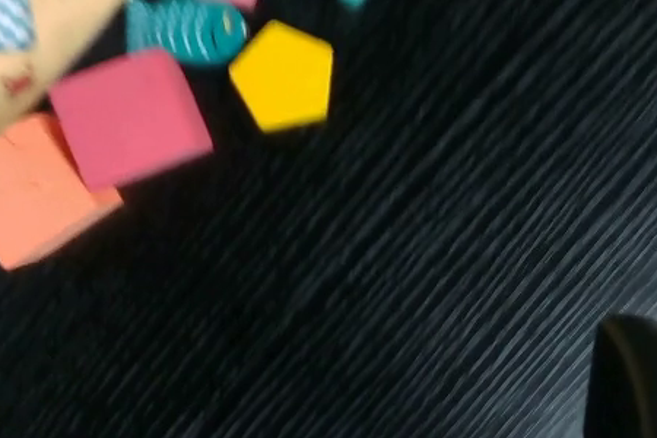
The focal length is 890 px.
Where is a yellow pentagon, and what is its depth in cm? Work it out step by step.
Pixel: (285, 75)
Opposite edges: (281, 22), (281, 130)
Size in pixels = 130 - 22 = 108 px
Actual size ≈ 3.7 cm
Depth = focal length · actual size / size in pixels = 890 · 3.7 / 108 = 30.5 cm
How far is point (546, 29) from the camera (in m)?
0.303
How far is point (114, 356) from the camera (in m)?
0.301
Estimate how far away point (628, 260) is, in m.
0.299
